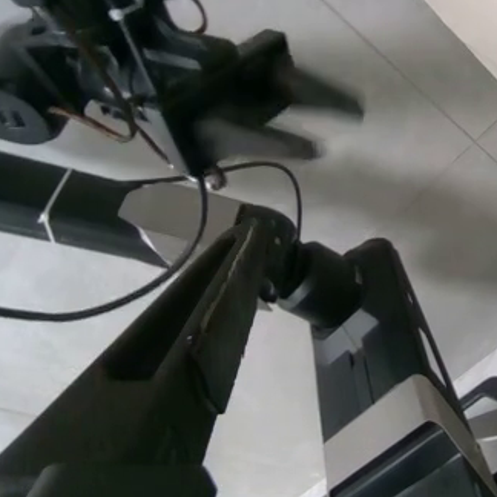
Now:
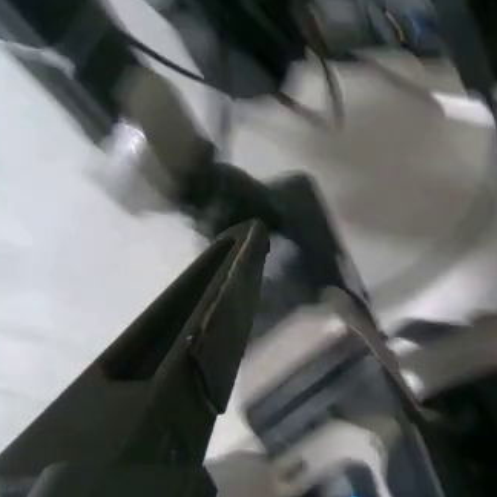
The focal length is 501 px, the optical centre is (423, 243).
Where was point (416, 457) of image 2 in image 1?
out of view
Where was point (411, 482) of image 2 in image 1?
out of view
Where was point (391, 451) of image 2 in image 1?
out of view
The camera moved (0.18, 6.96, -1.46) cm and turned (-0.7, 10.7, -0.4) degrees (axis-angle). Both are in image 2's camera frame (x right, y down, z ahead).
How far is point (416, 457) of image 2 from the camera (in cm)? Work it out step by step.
Match in image 1: out of view, so can't triangulate
Depth by eye ~ 36.5 cm
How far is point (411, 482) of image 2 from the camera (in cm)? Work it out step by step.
Match in image 1: out of view, so can't triangulate
Depth by eye ~ 36.0 cm
